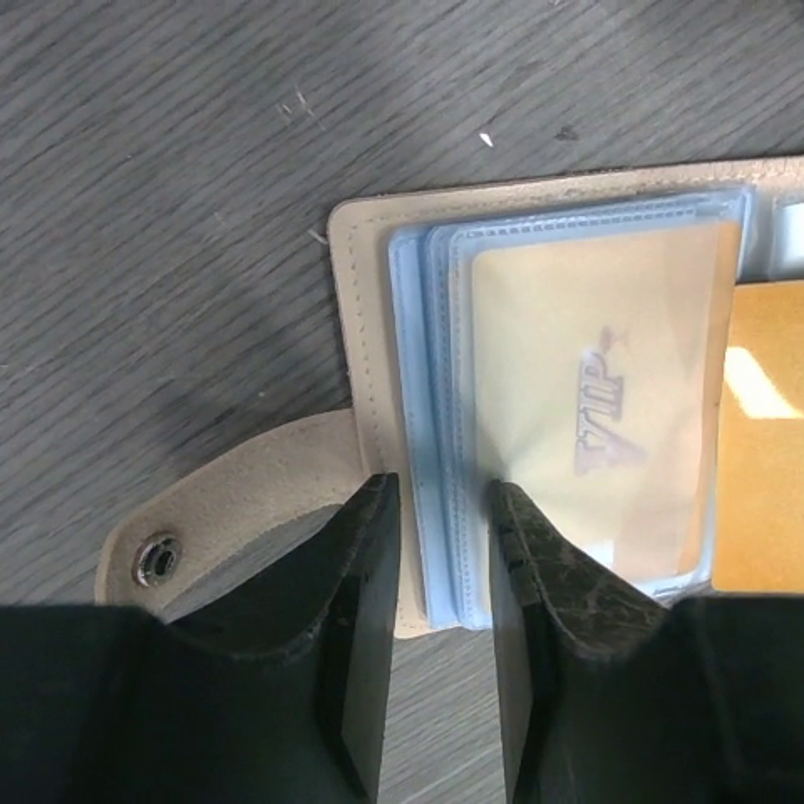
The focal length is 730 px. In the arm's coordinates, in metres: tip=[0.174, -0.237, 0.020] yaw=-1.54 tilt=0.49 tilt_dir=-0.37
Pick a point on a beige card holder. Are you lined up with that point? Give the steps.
Beige card holder: pixel (258, 486)
Going straight down, the gripper lands at: (437, 491)
Error right in the image ~ -0.036 m
Error up in the image ~ 0.004 m
Image right, in the arm's axes = (cos(yaw), sin(yaw)) = (cos(-1.54), sin(-1.54)) = (0.031, -1.000)
Image up, in the arm's axes = (-sin(yaw), cos(yaw)) = (1.000, 0.031)
Move = error right * image right + error up * image up = -0.036 * (0.031, -1.000) + 0.004 * (1.000, 0.031) = (0.003, 0.036) m
Goal = tip + move = (0.174, -0.237) + (0.003, 0.036) = (0.177, -0.201) m
Length of the move = sqrt(0.003**2 + 0.036**2) = 0.036 m
Lined up (within 0.02 m)? 0.036 >= 0.02, so no
